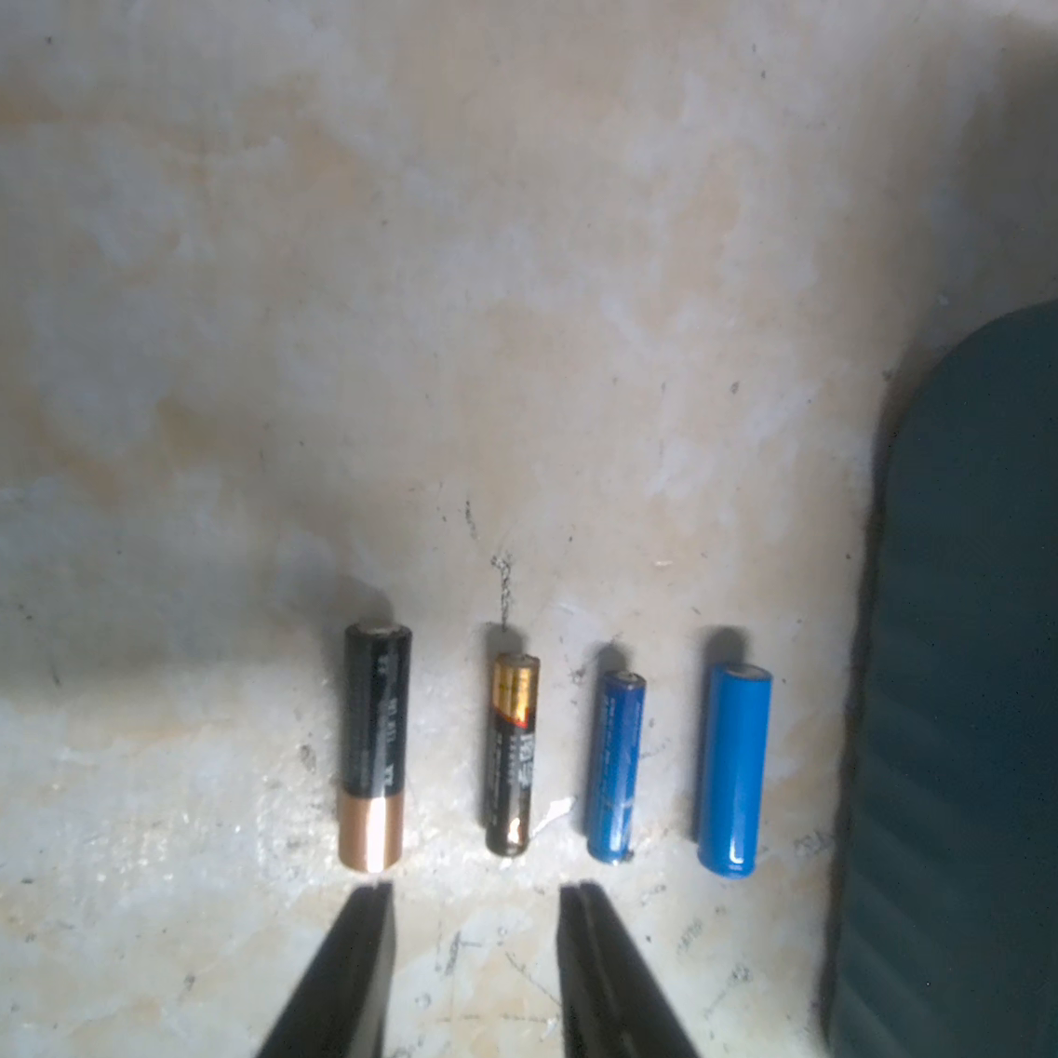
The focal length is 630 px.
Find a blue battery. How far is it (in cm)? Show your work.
Pixel: (734, 764)
Edge pixels: (723, 876), (743, 663)
Apparent span = sqrt((743 - 723)**2 + (876 - 663)**2) = 214 px
Real span ~ 5.0 cm
Depth = focal length * real span / apparent span = 630 * 5.0 / 214 = 14.7 cm
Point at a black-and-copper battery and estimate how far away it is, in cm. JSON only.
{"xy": [375, 734], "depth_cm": 12.7}
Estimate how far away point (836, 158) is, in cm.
14.7
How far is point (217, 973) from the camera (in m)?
0.14
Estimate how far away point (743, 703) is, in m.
0.15
